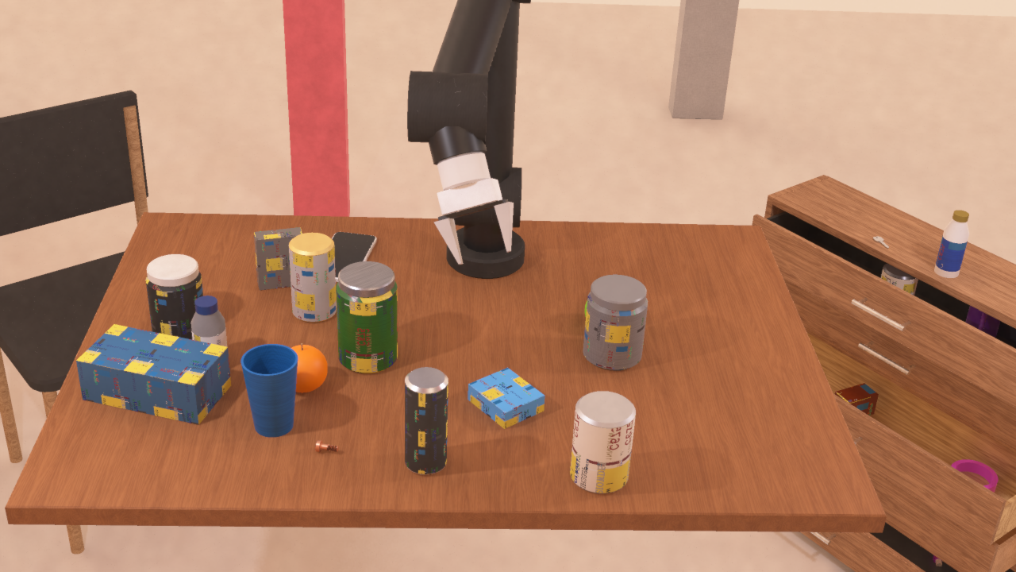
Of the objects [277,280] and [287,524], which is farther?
[277,280]

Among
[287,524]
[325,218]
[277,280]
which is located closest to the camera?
[287,524]

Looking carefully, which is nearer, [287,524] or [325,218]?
[287,524]

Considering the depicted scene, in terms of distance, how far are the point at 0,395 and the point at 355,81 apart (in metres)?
2.56

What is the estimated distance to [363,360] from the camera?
5.719 ft

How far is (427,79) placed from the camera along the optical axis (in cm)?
167.6

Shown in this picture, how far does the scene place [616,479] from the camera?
5.083 feet

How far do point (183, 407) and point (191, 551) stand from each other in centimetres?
121.6

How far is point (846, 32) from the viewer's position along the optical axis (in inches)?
232.57

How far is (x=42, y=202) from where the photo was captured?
2.74 meters

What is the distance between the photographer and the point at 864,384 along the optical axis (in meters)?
2.81

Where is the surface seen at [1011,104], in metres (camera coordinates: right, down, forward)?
(2.096, -0.755, 5.207)

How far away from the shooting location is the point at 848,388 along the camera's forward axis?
2794 millimetres

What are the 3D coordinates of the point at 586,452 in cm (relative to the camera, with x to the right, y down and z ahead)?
(9.7, 20.3, 153.1)

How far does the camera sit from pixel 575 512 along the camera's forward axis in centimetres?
153.0

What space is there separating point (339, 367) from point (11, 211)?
4.215ft

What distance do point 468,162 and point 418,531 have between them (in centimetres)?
136.9
